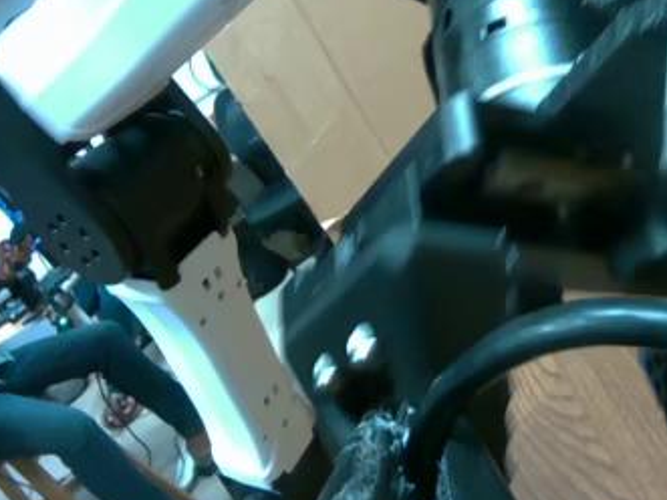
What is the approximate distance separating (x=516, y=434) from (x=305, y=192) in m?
0.636

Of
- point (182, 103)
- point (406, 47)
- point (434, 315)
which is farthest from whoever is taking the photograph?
point (406, 47)

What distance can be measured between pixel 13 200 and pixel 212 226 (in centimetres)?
10.1

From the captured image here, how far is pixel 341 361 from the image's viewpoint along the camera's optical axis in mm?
141

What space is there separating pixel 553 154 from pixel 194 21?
16.6 centimetres

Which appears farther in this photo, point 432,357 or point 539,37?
point 539,37

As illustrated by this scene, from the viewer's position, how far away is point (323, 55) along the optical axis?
1.043 metres

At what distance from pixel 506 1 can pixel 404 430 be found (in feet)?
0.390

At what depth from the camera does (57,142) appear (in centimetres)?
33.3

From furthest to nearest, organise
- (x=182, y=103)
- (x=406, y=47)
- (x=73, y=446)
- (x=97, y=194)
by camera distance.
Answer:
1. (x=73, y=446)
2. (x=406, y=47)
3. (x=182, y=103)
4. (x=97, y=194)

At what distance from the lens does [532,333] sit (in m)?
0.074

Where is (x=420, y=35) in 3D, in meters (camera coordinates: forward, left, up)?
(1.012, -0.137, 0.340)

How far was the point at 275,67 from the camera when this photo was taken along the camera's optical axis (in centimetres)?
105.9

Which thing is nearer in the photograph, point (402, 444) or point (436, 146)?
point (402, 444)

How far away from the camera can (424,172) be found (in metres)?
0.130

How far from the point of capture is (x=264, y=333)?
0.449 meters

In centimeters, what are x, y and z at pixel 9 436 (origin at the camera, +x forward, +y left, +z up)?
(207.8, 91.8, -53.1)

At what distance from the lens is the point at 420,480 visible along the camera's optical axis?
0.080 metres

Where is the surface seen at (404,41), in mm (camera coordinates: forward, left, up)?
(1020, -113, 332)

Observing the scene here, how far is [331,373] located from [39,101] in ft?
0.784

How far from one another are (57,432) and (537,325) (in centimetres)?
225.5

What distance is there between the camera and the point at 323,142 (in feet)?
3.604

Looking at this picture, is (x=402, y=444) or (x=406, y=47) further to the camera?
(x=406, y=47)
